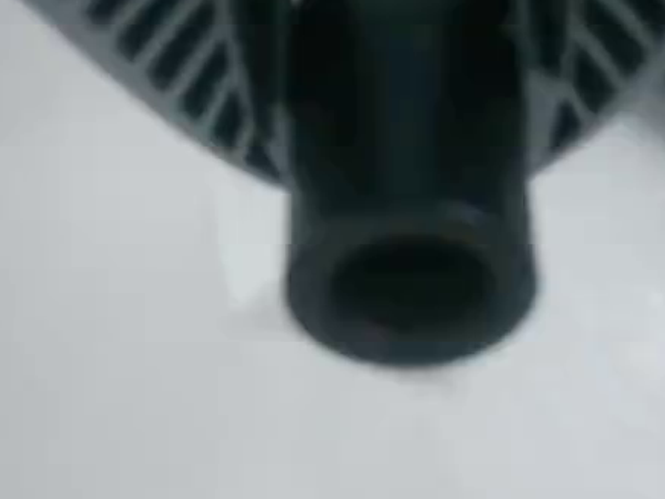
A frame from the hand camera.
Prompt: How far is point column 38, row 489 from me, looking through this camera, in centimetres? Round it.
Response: 20 cm

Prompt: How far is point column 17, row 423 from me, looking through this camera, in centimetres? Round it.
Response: 19 cm

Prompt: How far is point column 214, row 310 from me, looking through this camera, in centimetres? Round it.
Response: 18 cm

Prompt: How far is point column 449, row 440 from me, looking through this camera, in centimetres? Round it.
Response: 19 cm

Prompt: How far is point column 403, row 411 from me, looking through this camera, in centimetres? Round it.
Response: 19 cm

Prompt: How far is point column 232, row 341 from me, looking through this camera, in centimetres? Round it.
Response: 18 cm

